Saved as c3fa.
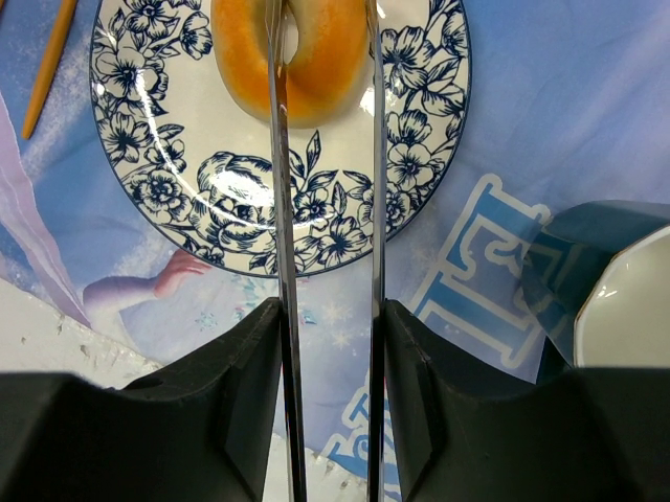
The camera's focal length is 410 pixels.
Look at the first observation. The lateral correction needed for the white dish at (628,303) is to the right.
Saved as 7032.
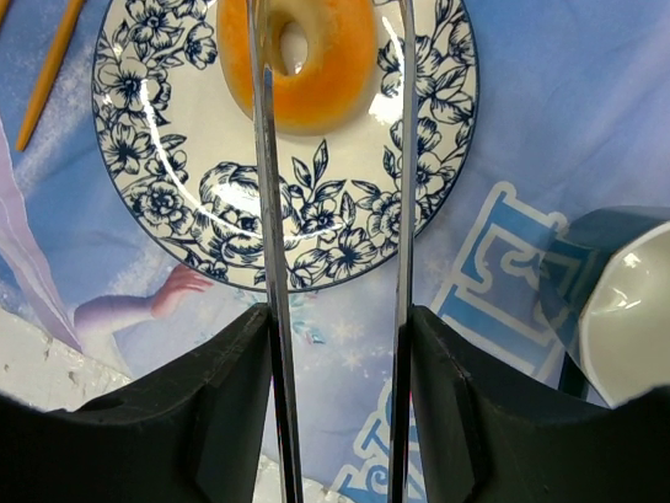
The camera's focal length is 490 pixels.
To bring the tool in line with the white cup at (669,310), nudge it right.
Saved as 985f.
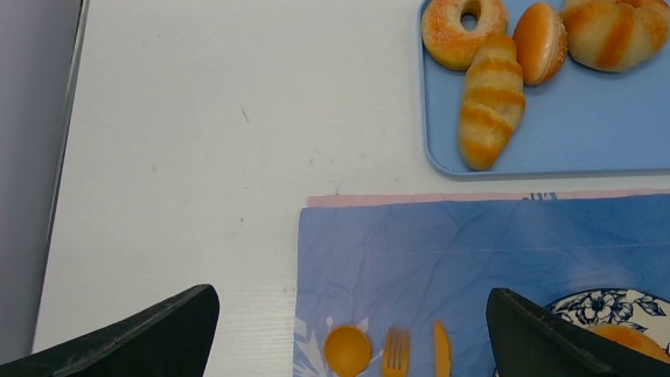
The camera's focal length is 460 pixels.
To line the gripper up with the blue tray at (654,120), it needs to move 28.6 cm right.
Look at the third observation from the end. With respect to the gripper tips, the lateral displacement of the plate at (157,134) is 10.8 cm left.
